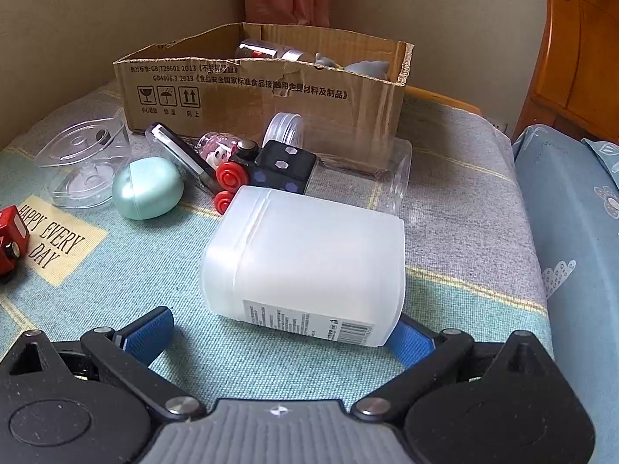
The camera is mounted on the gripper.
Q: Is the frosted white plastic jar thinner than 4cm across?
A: nope
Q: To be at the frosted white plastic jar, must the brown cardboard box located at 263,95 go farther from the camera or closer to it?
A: closer
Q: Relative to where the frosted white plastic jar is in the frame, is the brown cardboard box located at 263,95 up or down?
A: up
